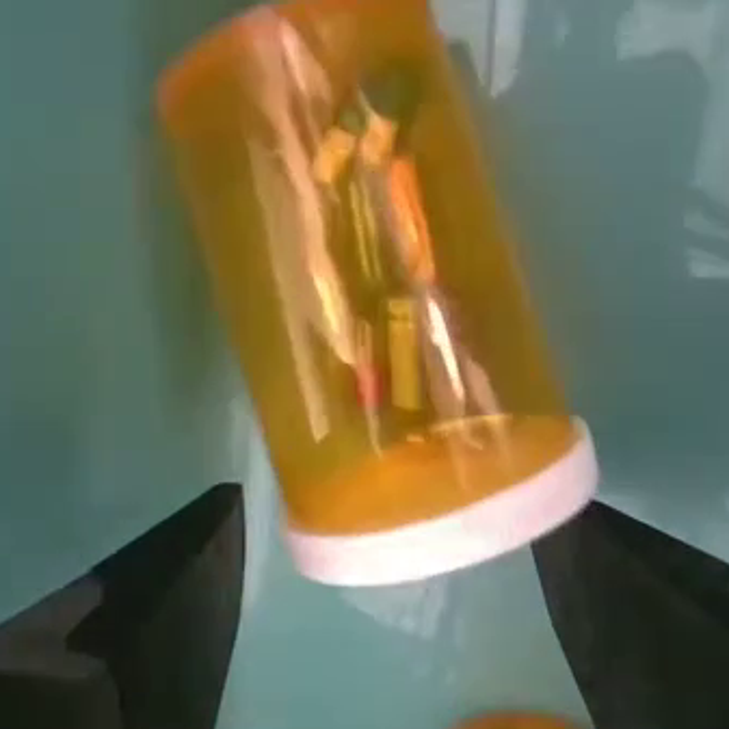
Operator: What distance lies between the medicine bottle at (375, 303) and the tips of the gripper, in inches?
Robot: 1.5 inches from the fingertips.
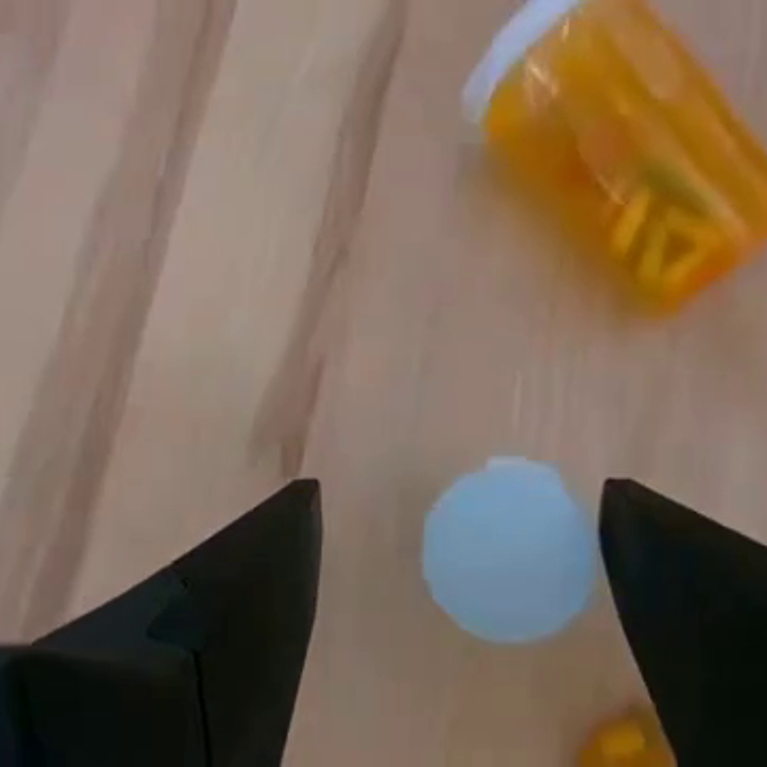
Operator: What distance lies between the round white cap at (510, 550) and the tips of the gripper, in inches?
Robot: 0.5 inches from the fingertips.
